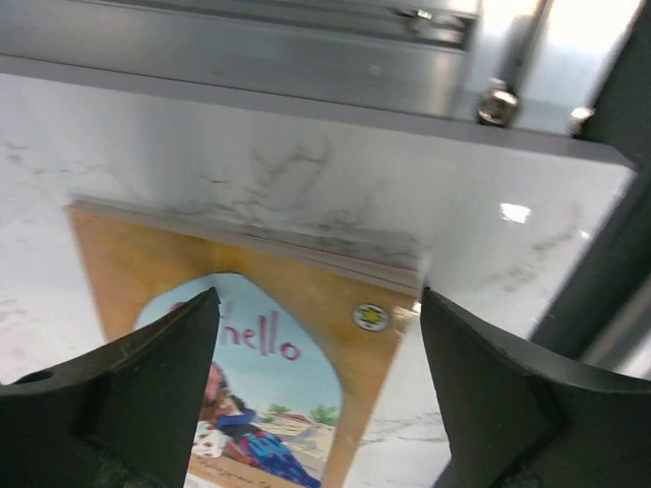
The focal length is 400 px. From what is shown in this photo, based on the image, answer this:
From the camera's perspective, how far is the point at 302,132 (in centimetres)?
11.9

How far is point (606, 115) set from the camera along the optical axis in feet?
0.374

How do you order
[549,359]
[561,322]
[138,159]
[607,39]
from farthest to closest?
1. [561,322]
2. [138,159]
3. [607,39]
4. [549,359]

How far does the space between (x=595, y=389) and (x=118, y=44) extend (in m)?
0.149

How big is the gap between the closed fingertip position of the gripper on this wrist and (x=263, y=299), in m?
0.021

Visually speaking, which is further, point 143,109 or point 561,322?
point 561,322

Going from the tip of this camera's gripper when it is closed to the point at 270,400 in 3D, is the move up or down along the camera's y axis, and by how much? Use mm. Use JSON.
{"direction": "down", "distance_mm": 53}

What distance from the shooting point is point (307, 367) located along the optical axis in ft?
0.551

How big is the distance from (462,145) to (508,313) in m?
0.072

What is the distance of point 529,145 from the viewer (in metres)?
0.116

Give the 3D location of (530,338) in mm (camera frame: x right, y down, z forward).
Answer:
(84, 38, 159)

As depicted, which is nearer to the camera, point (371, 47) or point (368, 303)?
point (371, 47)

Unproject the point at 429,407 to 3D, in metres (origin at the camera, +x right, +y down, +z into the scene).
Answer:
(0.052, 0.079, 0.193)

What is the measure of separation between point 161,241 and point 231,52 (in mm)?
70

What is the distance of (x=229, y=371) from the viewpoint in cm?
18.1

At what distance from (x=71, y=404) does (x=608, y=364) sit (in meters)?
0.186

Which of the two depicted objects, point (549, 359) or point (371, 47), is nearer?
point (549, 359)

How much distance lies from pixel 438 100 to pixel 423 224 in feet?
0.128

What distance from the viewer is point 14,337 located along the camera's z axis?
20.6 cm

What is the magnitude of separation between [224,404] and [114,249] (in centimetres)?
9.5

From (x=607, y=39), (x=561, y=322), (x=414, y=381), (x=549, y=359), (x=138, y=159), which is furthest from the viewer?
(x=414, y=381)

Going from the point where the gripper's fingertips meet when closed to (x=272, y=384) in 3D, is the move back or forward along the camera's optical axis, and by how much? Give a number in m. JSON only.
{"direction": "forward", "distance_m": 0.031}

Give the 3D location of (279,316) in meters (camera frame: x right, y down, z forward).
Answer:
(-0.017, 0.028, 0.155)

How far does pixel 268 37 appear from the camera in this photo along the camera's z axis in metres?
0.117

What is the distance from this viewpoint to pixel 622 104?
0.111 m

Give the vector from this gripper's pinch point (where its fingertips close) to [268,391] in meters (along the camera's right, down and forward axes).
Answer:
(-0.024, 0.047, 0.035)

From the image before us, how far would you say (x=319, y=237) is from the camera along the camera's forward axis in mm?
141
